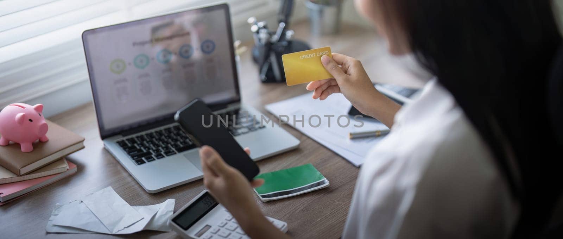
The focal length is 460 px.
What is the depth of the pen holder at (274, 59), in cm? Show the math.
Edge pixels: (252, 48), (311, 48)
True size ≈ 17.6 cm
Size in the image = 311 − 252 = 59 px
Distance = focal length × true size ÷ size in the image = 460 × 17.6 ÷ 59 = 137.2 cm
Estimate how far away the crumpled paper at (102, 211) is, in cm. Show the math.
Edge pixels: (54, 210), (173, 213)
True size ≈ 21.7 cm
Size in the image = √((173 − 54)² + (213 − 210)²) = 119 px
Distance = focal length × true size ÷ size in the image = 460 × 21.7 ÷ 119 = 83.9 cm
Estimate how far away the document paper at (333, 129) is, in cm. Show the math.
Edge pixels: (267, 104), (363, 163)
True size ≈ 28.5 cm
Size in the image = √((363 − 267)² + (163 − 104)²) = 113 px
Distance = focal length × true size ÷ size in the image = 460 × 28.5 ÷ 113 = 116.0 cm
